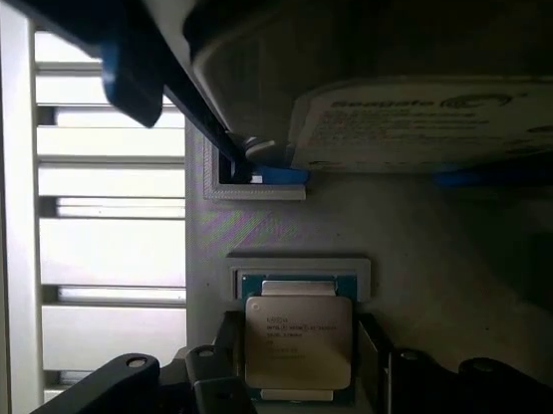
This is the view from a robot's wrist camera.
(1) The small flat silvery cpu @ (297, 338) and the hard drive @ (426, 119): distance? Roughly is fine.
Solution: I get 112 millimetres.
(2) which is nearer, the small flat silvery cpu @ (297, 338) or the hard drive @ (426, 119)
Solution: I'd say the hard drive.
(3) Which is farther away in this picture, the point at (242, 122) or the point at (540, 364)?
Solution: It would be the point at (540, 364).
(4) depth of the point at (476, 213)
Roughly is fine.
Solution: Looks like 163 millimetres.
